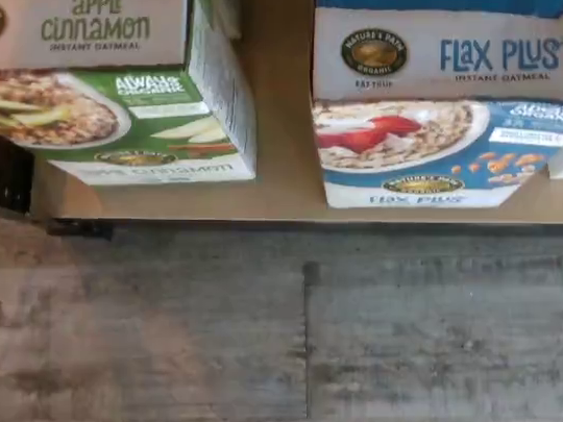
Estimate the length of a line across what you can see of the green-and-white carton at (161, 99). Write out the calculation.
Real size ≈ 13.3 cm
Edges: (35, 154), (239, 66)
Apparent size = √((239 − 35)² + (154 − 66)²) = 222 px
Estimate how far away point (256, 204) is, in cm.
47.2
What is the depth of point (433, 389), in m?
0.525
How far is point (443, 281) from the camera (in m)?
0.535
